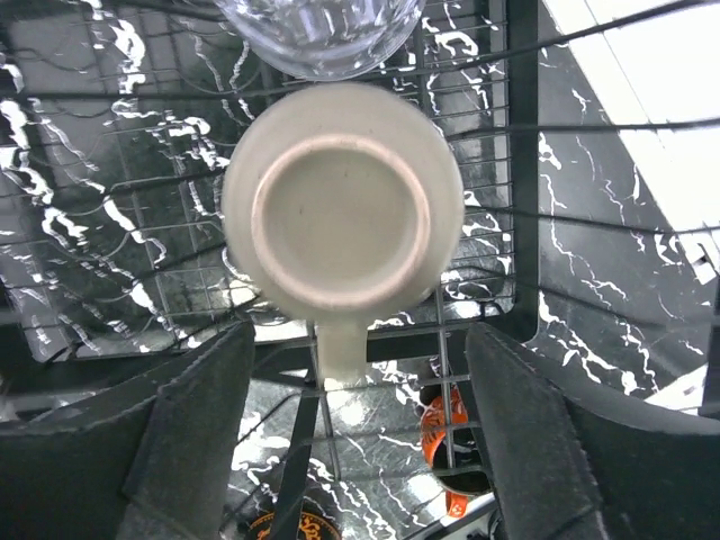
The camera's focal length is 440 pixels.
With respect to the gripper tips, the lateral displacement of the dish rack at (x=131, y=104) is 6.8 inches left.
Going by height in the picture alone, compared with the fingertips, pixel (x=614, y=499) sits lower.
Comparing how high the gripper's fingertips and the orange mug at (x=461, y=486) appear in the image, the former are higher.
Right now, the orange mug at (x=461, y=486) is 11.1 inches from the gripper tips.
